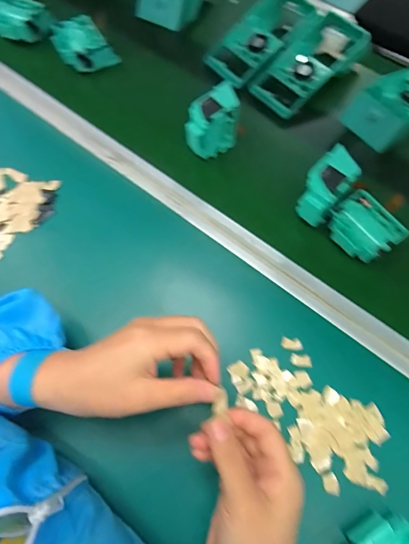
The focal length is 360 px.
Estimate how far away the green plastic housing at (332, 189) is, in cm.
43.6
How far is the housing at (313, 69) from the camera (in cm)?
53.9
